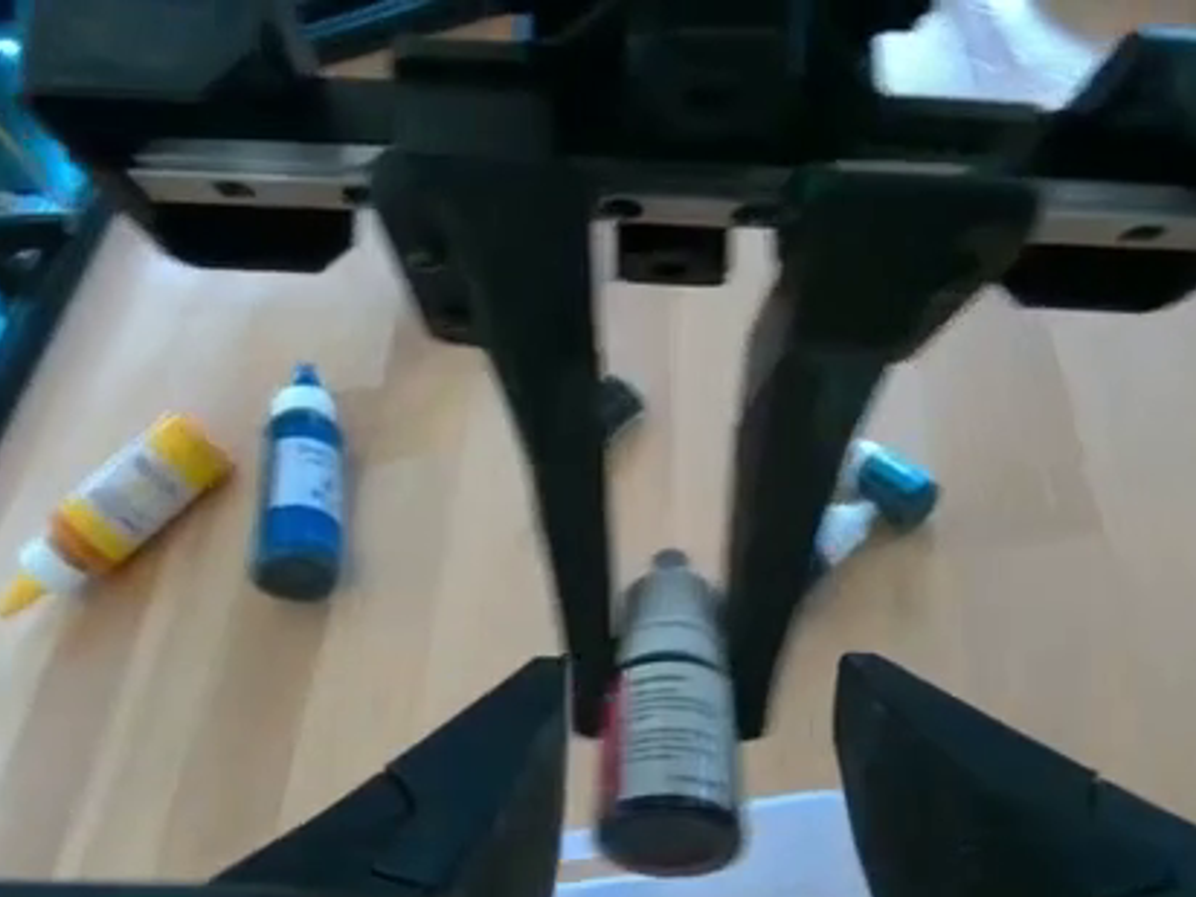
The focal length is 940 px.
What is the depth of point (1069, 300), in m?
0.170
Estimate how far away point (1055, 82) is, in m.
0.422
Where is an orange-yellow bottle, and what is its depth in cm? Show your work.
Location: (169, 465)
Opposite edges: (76, 489), (129, 554)
Size in the image = √((129 − 76)² + (554 − 489)²) = 84 px
Actual size ≈ 3.6 cm
Distance = focal length × actual size ÷ size in the image = 940 × 3.6 ÷ 84 = 40.3 cm
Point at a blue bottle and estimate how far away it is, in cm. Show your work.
Location: (300, 477)
Opposite edges: (263, 477), (341, 486)
Size in the image = √((341 − 263)² + (486 − 477)²) = 79 px
Actual size ≈ 3.1 cm
Distance = focal length × actual size ÷ size in the image = 940 × 3.1 ÷ 79 = 36.9 cm
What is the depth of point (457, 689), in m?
0.343
